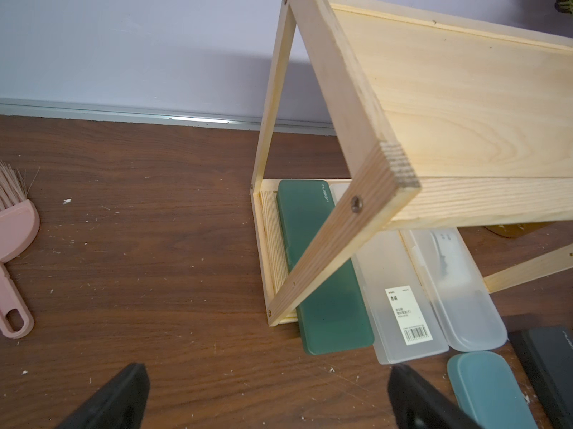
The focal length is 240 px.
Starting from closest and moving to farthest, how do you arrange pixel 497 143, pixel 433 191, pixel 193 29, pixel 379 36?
pixel 433 191, pixel 497 143, pixel 379 36, pixel 193 29

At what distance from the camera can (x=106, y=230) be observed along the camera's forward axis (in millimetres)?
276

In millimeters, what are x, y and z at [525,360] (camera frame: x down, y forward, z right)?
(177, 324, 307)

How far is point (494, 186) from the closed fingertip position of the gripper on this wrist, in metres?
0.129

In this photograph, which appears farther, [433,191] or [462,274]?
[462,274]

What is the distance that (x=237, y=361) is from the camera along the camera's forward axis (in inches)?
9.60

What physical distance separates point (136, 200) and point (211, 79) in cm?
21.1

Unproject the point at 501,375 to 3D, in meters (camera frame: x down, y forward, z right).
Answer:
(0.179, 0.296, 0.254)

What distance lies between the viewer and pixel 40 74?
32.8cm

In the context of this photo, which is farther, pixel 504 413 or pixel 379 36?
pixel 504 413

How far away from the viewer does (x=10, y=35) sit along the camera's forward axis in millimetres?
291

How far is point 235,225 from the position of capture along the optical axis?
0.324 metres

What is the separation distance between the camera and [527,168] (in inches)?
5.67

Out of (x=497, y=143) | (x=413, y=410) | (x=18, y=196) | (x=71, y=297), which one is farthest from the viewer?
(x=18, y=196)

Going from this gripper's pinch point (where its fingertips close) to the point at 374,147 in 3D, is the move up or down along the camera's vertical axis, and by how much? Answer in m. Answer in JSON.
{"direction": "up", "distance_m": 0.078}

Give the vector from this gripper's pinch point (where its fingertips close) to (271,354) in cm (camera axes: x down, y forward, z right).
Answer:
(8.8, 16.3, -1.0)

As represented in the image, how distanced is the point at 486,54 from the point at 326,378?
0.998 ft

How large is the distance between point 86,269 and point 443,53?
375mm

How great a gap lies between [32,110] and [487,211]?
539mm

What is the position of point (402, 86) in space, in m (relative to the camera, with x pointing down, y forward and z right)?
(-0.072, 0.156, 0.069)

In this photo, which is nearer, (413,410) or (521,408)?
(413,410)

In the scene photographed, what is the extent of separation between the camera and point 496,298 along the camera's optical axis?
37.3 cm

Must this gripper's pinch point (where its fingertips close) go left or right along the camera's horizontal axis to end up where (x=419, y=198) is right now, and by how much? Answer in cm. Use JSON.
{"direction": "right", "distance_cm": 6.2}

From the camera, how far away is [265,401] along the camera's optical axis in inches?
9.16

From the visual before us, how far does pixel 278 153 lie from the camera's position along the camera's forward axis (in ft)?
1.348

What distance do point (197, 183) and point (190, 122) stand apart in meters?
0.123

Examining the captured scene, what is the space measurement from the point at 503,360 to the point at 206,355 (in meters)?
0.356
